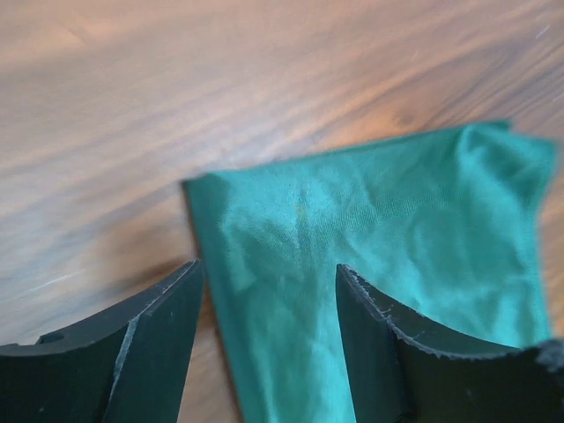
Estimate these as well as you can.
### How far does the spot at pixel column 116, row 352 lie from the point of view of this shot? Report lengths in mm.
71 mm

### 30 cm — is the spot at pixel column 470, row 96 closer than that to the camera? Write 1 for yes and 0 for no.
1

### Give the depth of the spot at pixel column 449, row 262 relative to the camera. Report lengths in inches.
9.4 in

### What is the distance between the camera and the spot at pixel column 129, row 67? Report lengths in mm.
170 mm

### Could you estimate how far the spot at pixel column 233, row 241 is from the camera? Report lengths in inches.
7.2 in

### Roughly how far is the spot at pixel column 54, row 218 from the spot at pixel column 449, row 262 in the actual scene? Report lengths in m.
0.238 m

